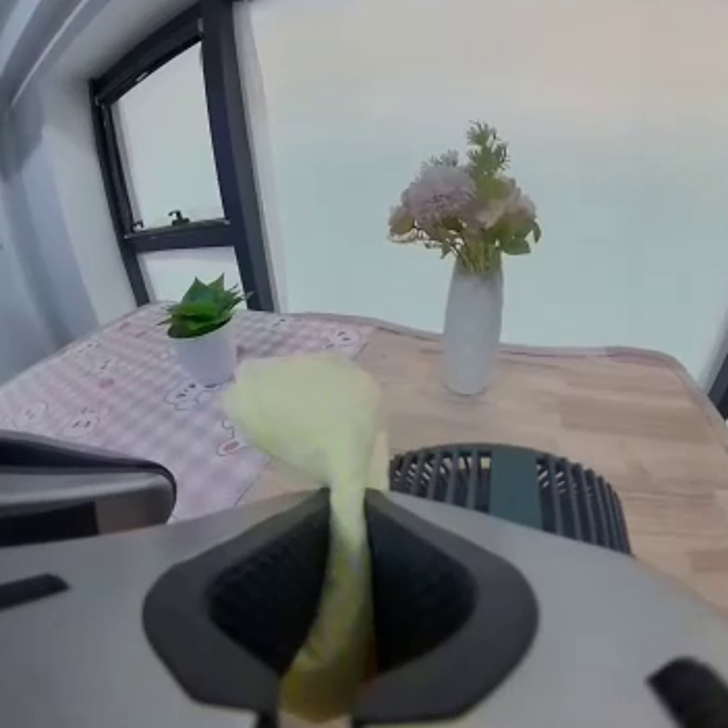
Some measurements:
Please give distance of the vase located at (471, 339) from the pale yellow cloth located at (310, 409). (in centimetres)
Approximately 30.6 cm.
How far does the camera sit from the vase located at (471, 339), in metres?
Around 0.374 m.
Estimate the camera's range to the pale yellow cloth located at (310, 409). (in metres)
Depth: 0.118 m.
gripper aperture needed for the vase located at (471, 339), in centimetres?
Around 6.8 cm, I'd say.
